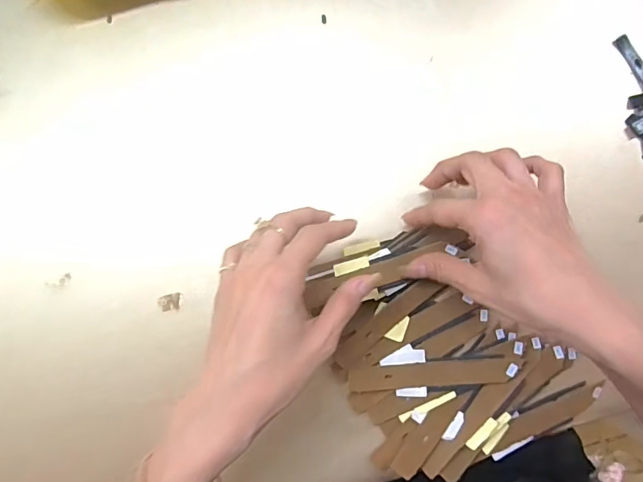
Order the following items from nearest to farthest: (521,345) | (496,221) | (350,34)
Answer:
(496,221)
(521,345)
(350,34)

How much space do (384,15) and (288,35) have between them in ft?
0.263

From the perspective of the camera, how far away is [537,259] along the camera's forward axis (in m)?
0.244

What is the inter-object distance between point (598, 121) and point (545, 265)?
17.9cm

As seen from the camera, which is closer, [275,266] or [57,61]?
[275,266]

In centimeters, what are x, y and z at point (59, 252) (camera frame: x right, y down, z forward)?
(-20.0, 0.7, 37.0)

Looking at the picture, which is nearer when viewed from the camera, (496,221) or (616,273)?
(496,221)

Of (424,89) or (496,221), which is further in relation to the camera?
(424,89)

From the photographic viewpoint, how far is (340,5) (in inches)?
14.17

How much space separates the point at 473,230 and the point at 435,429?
15.8cm

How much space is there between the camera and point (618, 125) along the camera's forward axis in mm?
342

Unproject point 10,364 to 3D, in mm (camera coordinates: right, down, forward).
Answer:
(-229, 90, 367)

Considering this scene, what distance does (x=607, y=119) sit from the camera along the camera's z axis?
1.126 feet

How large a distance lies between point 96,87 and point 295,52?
0.159 m

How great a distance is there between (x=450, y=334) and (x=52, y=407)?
0.977ft

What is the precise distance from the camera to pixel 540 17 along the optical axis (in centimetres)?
35.3

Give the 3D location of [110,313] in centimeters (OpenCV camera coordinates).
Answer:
(-16.0, 5.4, 36.9)

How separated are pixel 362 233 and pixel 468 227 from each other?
107 mm

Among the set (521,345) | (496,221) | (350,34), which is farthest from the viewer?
(350,34)

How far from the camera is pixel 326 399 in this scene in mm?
357

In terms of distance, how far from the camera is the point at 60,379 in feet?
1.193

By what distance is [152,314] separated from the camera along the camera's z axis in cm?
36.3

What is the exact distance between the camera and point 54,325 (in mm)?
367
